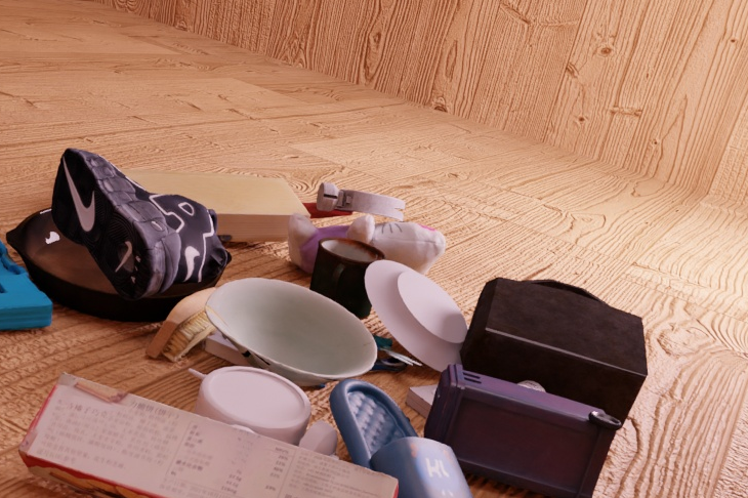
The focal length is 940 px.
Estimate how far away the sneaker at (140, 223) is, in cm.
103.3
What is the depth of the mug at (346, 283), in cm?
114.7
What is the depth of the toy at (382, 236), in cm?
126.0
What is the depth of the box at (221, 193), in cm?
136.5
